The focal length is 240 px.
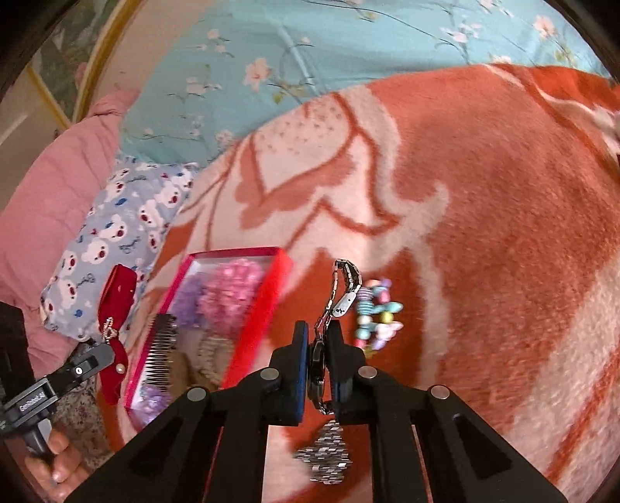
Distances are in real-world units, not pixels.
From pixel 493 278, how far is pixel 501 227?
0.047 m

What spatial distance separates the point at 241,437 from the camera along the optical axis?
4.9cm

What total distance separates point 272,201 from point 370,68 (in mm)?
282

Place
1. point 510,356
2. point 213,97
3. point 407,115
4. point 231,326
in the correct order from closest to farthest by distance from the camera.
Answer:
1. point 510,356
2. point 231,326
3. point 407,115
4. point 213,97

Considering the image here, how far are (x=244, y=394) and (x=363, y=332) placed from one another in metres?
0.136

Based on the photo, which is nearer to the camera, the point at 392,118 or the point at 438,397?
the point at 438,397

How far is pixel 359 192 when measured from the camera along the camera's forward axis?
0.905ft

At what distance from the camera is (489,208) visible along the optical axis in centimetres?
16.4

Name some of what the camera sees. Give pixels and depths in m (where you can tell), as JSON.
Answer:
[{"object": "dark metal watch", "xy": [341, 286]}, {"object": "silver brooch", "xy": [325, 456], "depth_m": 0.137}, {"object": "beaded bracelet", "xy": [374, 313]}]

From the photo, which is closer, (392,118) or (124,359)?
(124,359)

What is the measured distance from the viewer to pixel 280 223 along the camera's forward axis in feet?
1.017

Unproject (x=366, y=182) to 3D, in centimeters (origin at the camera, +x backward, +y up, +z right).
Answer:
(-27.8, 10.3, 6.4)

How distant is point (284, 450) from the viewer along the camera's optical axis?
15.2 centimetres

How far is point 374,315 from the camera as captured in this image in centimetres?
19.2

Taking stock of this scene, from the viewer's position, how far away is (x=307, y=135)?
35.4 centimetres

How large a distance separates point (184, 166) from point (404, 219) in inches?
23.78

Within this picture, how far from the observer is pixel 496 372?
4.04 inches

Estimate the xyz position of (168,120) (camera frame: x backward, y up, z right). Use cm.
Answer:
(-42.6, 35.6, -35.9)
